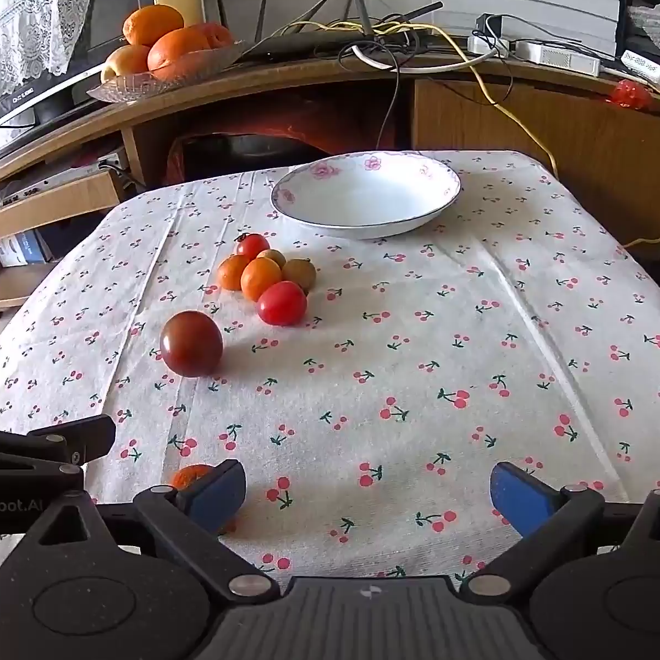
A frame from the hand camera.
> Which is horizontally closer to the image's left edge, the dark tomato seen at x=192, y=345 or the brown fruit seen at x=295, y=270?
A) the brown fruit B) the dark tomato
B)
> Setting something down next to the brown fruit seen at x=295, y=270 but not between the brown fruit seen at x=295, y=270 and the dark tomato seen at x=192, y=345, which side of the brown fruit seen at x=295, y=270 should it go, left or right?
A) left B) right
B)
